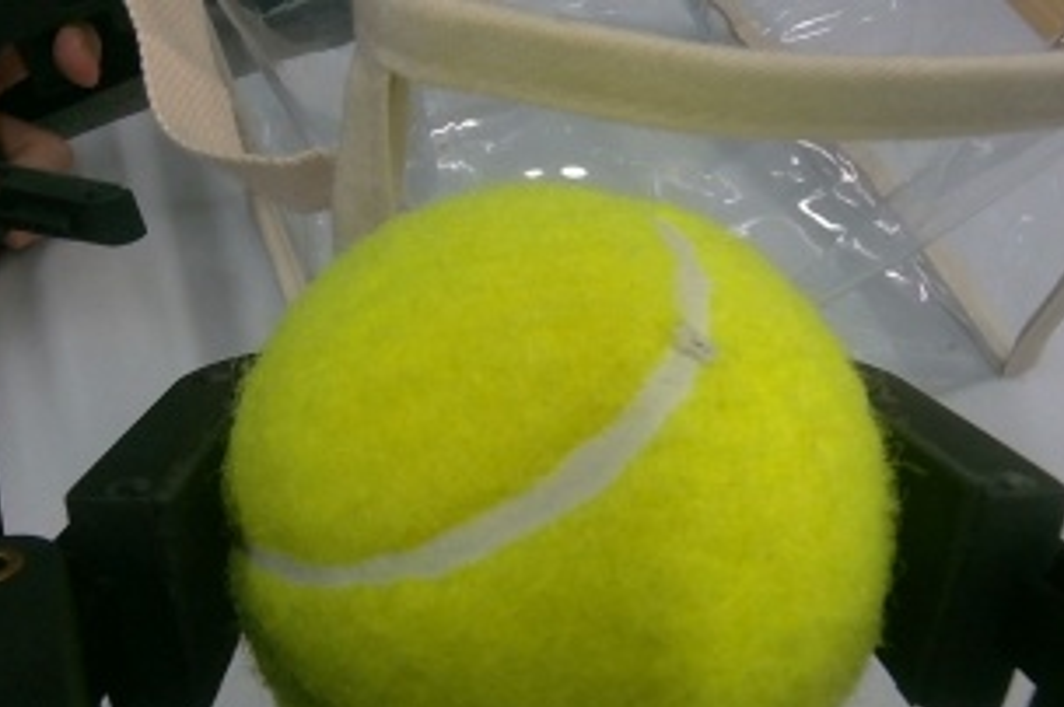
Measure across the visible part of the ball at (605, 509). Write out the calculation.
Real size ~ 6.5 cm
Edges: (229, 509), (890, 509)
Apparent size = 890 - 229 = 661 px
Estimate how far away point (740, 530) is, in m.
0.063
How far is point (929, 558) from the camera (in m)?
0.077
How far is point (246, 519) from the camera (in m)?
0.076
